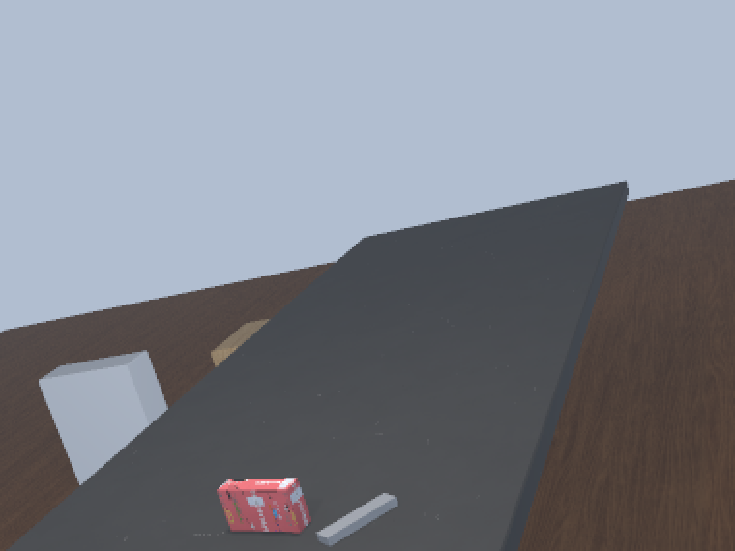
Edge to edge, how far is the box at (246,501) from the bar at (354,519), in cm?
3.5 centimeters
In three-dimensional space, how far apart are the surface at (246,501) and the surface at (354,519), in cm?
12.3 centimeters
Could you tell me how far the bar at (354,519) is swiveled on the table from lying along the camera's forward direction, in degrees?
56°
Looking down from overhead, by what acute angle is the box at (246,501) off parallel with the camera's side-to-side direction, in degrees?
27°
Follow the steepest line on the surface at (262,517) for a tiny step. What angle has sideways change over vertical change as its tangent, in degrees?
0°
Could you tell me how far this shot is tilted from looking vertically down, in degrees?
77°
